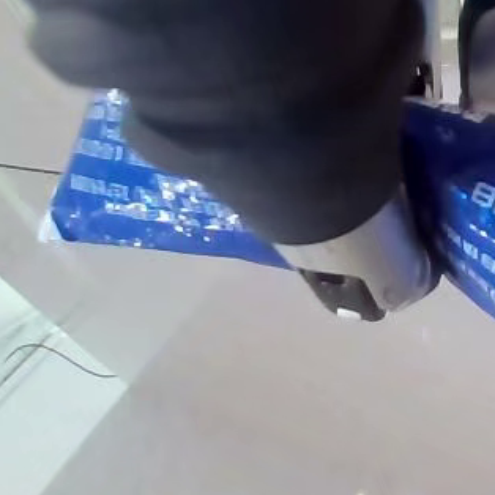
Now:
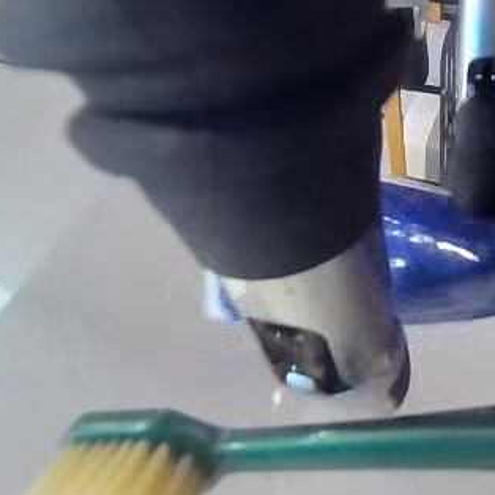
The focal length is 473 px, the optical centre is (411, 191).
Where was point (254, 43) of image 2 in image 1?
on the gripper
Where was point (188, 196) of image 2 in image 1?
on the gripper
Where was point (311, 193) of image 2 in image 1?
on the gripper
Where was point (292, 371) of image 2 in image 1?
on the gripper
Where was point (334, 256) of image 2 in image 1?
on the gripper
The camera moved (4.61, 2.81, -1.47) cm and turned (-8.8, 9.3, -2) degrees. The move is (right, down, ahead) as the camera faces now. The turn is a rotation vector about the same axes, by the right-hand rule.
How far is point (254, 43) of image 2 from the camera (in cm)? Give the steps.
Same point in image 1: it moves with the camera, so can't triangulate
Depth ≈ 4.9 cm
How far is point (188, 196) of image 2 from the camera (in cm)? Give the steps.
Same point in image 1: it moves with the camera, so can't triangulate
Depth ≈ 5.9 cm
